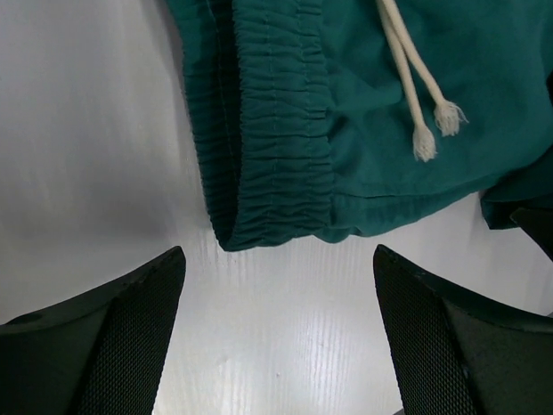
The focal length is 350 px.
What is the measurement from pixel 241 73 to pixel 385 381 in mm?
263

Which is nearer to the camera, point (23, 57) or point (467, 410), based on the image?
point (467, 410)

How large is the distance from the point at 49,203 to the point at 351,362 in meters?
0.215

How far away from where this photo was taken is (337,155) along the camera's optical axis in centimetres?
16.3

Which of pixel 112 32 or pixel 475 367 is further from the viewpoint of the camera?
pixel 112 32

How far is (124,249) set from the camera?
0.479ft

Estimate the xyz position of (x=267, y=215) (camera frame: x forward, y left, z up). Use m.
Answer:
(0.145, 0.004, -0.004)

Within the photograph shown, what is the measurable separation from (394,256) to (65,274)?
128mm

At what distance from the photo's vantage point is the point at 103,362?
83 millimetres

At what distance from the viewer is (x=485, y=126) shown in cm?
19.9

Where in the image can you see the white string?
[410,86]

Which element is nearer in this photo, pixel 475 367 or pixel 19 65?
pixel 475 367

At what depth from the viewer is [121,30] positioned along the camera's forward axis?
127mm

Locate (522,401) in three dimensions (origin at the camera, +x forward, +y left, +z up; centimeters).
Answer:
(6.0, -4.4, -3.5)

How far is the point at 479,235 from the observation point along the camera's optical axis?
297 millimetres

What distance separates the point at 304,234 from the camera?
0.160m

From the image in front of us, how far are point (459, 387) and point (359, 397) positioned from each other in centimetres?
21.7

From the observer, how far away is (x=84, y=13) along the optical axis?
0.120 metres

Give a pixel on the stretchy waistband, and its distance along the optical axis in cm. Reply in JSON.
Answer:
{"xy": [269, 130], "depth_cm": 13.6}
